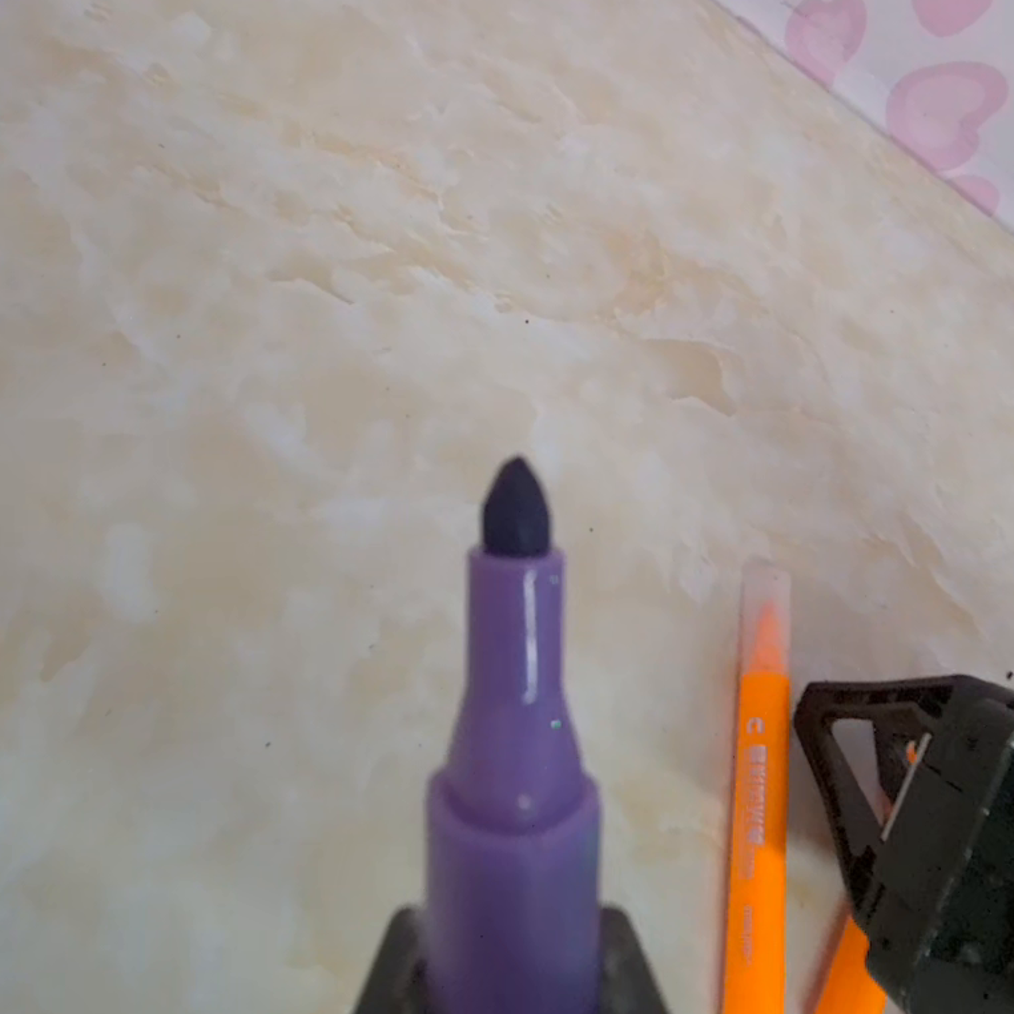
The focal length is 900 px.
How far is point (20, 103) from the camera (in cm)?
27.8
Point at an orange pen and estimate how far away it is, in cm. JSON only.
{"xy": [753, 908], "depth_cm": 24.9}
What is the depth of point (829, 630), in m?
0.317
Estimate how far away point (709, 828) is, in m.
0.266
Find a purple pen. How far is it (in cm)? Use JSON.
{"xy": [514, 797], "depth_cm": 7.0}
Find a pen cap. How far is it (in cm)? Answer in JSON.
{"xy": [763, 580], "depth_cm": 31.0}
